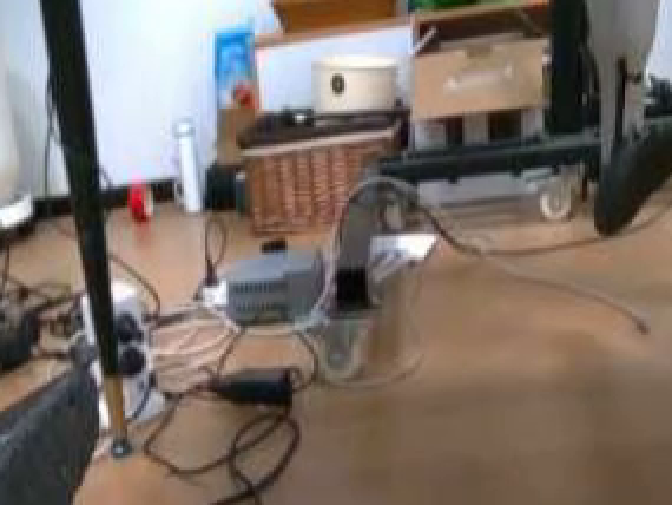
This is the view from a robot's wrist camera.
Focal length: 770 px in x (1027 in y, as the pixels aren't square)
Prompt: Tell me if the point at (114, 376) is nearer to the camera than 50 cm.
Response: No.

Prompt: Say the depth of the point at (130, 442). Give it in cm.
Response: About 116.0 cm.

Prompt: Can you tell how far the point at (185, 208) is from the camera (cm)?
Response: Roughly 257.2 cm from the viewpoint.

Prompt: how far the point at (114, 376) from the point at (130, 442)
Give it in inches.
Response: Around 4.3 in, point to point.

